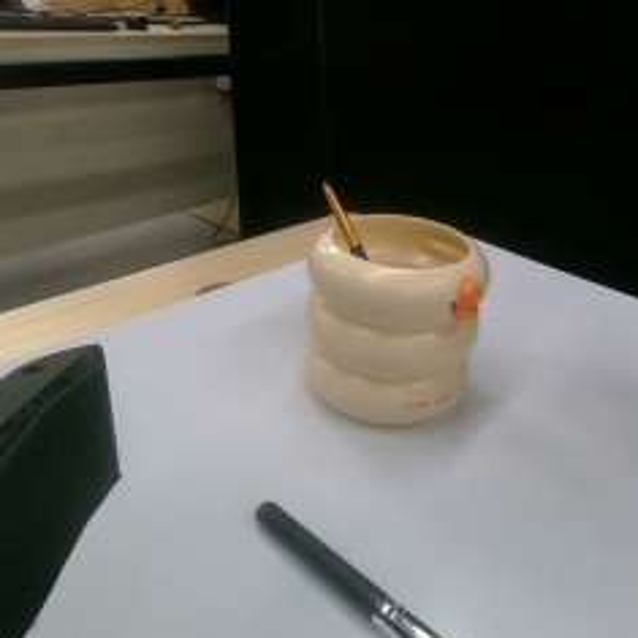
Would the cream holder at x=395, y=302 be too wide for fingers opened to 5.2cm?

yes

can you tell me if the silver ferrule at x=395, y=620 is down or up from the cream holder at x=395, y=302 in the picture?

down

